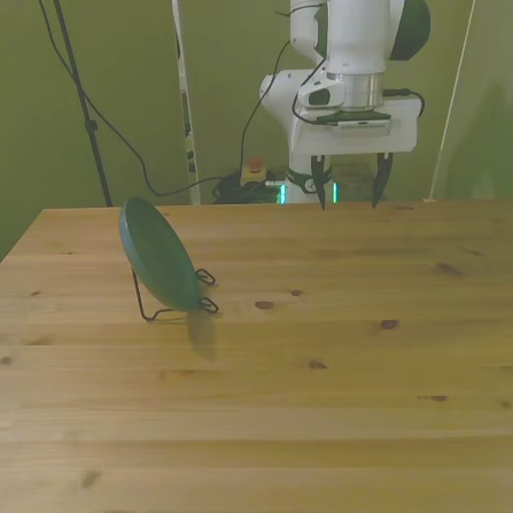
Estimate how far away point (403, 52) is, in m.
0.704
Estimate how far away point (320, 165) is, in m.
0.731
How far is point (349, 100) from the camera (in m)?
0.651
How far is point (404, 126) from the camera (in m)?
0.689
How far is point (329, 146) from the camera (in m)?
0.708
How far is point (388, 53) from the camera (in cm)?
70.8
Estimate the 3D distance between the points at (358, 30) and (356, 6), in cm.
3.0
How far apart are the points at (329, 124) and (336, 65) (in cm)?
8.7
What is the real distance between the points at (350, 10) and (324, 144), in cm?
18.9
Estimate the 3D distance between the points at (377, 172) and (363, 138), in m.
0.067
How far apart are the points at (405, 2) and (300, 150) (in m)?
0.269
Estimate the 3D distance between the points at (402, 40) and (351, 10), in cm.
13.3
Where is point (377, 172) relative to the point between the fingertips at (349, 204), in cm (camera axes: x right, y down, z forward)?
3.6, -5.0, -4.0
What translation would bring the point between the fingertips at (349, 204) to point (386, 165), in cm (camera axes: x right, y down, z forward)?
4.8, -6.0, -4.6
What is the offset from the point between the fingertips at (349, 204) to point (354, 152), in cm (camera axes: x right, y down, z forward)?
-0.7, -7.9, -6.1
